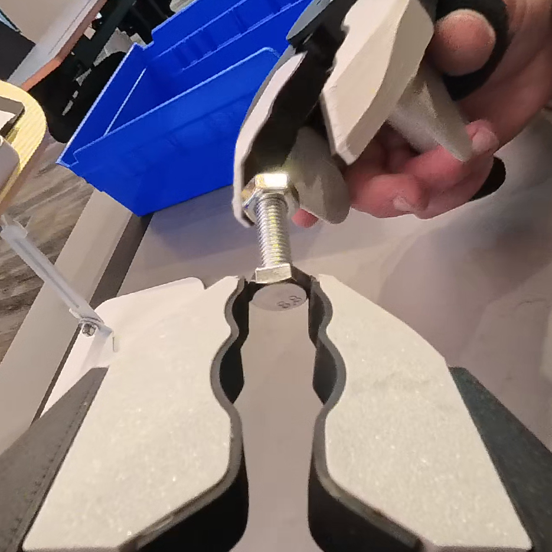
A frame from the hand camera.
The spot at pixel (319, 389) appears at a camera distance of 11 centimetres.
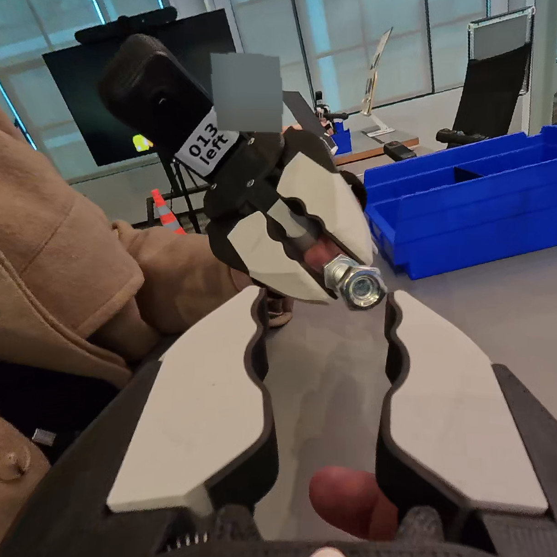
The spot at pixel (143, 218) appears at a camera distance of 520 centimetres.
